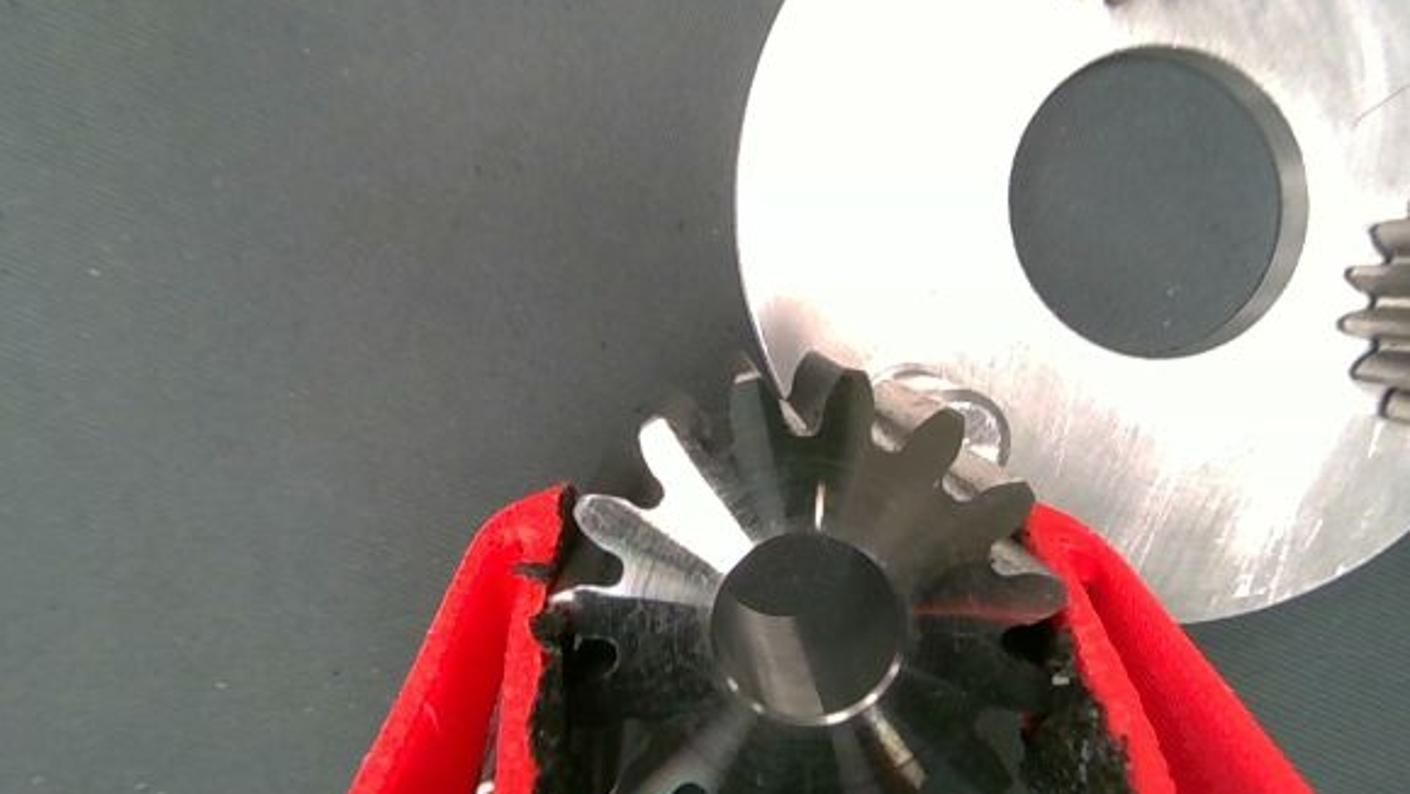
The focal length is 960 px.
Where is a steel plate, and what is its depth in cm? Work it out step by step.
Pixel: (875, 137)
Opposite edges: (736, 219), (1396, 219)
Size in the image = 1396 - 736 = 660 px
True size ≈ 11.0 cm
Distance from the camera = focal length × true size / size in the image = 960 × 11.0 / 660 = 16.0 cm
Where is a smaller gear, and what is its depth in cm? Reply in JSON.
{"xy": [807, 639], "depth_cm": 7.4}
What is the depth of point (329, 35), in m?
0.156
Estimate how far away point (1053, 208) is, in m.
0.159
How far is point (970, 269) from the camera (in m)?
0.155
